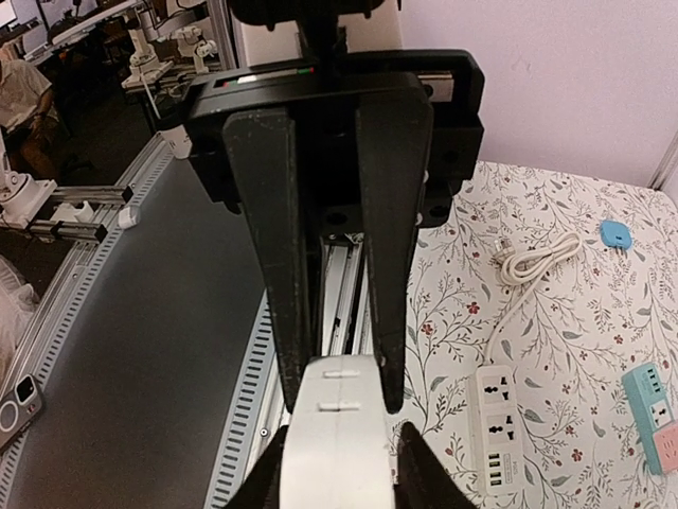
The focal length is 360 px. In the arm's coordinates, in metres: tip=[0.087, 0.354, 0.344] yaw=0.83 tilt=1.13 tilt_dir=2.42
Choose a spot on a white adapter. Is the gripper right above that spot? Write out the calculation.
White adapter: at (493, 402)
Going straight down, the gripper lands at: (360, 487)
Error right in the picture: about 0.160 m
Error up in the picture: about 0.083 m
Picture right, in the arm's axes = (cos(yaw), sin(yaw)) = (cos(0.83), sin(0.83)) = (0.675, 0.738)
Picture up, in the arm's axes = (-sin(yaw), cos(yaw)) = (-0.738, 0.675)
Move = error right * picture right + error up * picture up = 0.160 * (0.675, 0.738) + 0.083 * (-0.738, 0.675) = (0.047, 0.174) m
Target = tip + move = (0.087, 0.354) + (0.047, 0.174) = (0.134, 0.528) m
Length of the move = sqrt(0.047^2 + 0.174^2) = 0.180 m
Lined up (within 0.02 m)? 0.180 >= 0.02, so no
